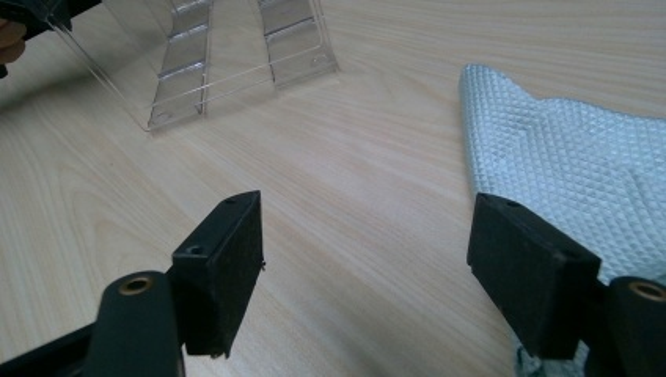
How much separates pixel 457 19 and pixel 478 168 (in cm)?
15.4

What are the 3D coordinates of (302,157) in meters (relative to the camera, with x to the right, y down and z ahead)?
(-0.017, -0.017, 0.191)

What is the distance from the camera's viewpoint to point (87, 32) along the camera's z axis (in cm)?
43.4

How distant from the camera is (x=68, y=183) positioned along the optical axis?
0.750 ft

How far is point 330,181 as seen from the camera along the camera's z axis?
6.89 inches

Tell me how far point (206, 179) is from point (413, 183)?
0.117m

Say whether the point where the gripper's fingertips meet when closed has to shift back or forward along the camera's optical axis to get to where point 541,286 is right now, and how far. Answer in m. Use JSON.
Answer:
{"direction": "back", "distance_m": 0.045}

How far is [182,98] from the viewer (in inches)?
10.49

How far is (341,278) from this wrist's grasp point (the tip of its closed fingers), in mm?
41

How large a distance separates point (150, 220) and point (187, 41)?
0.228 m

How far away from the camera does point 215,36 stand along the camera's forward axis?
330 millimetres

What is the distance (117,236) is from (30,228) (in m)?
0.070

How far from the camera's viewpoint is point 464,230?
5.53 inches

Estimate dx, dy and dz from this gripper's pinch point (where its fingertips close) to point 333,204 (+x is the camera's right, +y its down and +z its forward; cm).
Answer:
(-0.8, 0.1, 5.3)

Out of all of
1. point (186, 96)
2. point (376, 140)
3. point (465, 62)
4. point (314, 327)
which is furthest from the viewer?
point (186, 96)

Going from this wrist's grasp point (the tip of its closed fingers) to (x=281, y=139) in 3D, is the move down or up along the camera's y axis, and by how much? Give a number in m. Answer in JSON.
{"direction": "up", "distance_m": 0.036}

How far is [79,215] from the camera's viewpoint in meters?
0.204

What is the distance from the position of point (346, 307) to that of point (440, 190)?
0.067 m

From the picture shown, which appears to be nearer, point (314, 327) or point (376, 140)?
point (314, 327)

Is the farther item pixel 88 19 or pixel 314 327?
pixel 88 19

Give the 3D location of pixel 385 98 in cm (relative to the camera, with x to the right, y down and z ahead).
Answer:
(3.2, -5.5, 20.8)

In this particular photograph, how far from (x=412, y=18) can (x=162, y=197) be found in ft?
0.729

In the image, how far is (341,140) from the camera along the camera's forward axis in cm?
19.3

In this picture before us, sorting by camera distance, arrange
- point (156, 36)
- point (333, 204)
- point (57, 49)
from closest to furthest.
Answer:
1. point (333, 204)
2. point (156, 36)
3. point (57, 49)

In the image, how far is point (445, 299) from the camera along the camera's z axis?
125mm

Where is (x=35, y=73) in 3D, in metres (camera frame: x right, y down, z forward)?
(-0.335, -0.130, 0.382)

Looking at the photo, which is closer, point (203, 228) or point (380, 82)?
point (203, 228)
